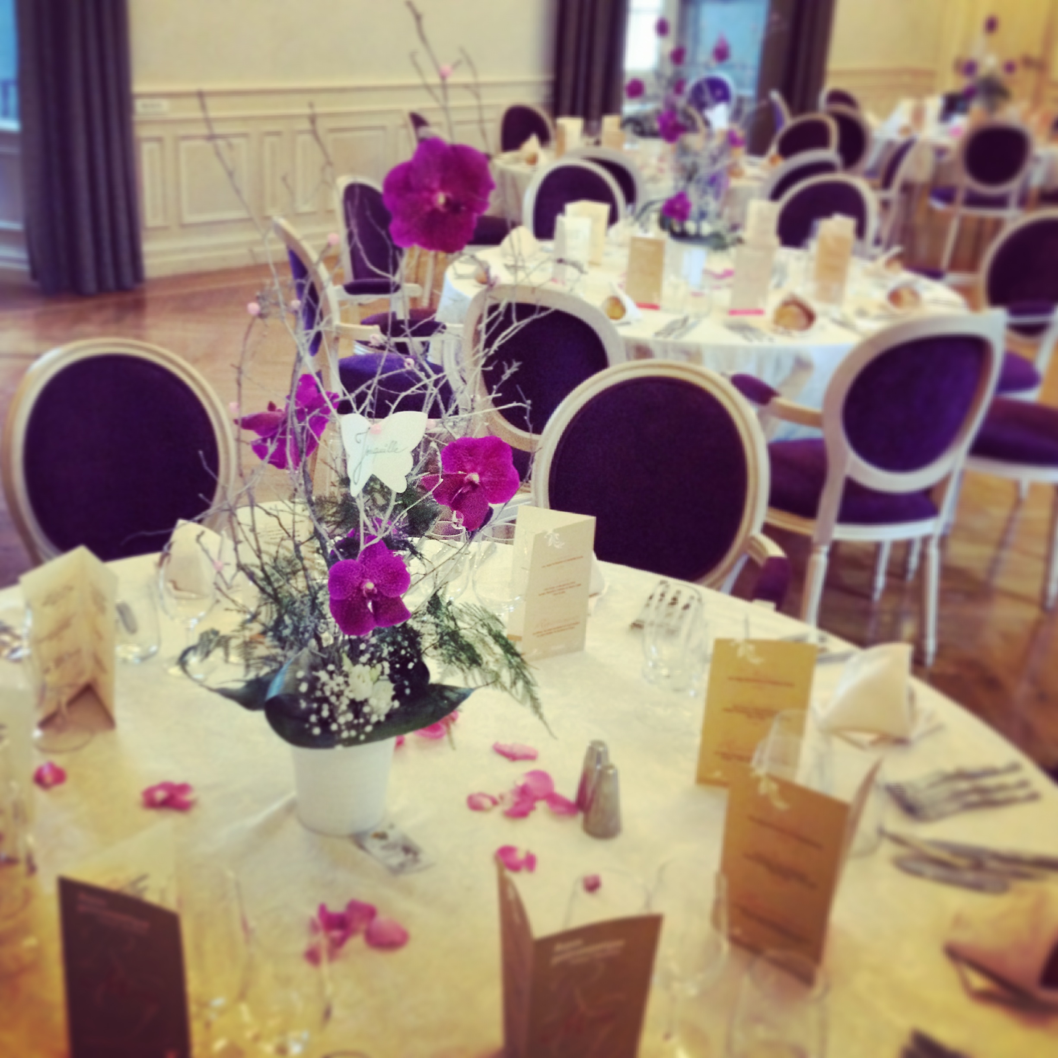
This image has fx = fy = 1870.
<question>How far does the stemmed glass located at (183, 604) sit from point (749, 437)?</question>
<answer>109.0 centimetres</answer>
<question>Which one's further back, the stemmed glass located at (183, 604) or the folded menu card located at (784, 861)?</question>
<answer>the stemmed glass</answer>
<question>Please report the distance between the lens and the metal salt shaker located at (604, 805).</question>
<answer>222.7 centimetres</answer>
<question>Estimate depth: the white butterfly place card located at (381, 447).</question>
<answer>200.8 centimetres</answer>
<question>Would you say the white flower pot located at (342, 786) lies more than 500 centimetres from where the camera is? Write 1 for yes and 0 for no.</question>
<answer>0</answer>
